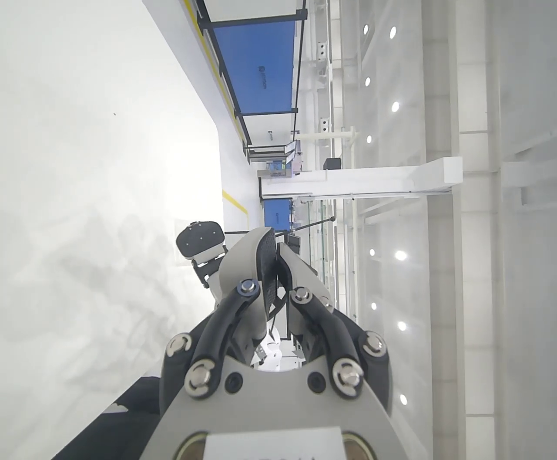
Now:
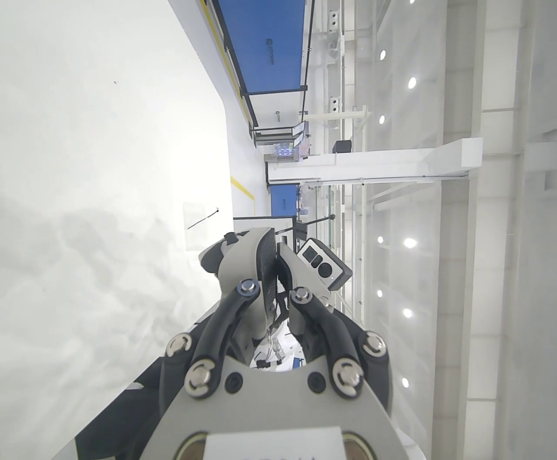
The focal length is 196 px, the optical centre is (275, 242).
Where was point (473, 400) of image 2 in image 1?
[471, 416]
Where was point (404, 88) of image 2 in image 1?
[388, 111]
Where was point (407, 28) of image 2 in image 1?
[389, 57]
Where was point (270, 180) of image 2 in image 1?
[264, 195]
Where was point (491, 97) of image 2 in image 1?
[466, 121]
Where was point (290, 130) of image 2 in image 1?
[283, 148]
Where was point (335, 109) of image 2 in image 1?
[325, 129]
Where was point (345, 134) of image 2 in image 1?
[335, 152]
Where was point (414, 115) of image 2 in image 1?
[399, 135]
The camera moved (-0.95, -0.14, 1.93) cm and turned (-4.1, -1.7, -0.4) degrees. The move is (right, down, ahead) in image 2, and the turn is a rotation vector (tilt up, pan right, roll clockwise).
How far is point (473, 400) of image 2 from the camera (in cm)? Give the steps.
Match in image 1: (471, 416)
Lens distortion: too large to triangulate
Estimated depth: about 225.2 cm
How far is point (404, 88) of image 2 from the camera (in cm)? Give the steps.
Match in image 1: (388, 111)
Lens distortion: small
Corrected for the turn = (388, 111) rotated by (4.1, 1.7, 0.4) degrees = (403, 88)
Parallax in x = 403 - 404 = -1 px, too small to triangulate
Estimated depth: about 329.2 cm
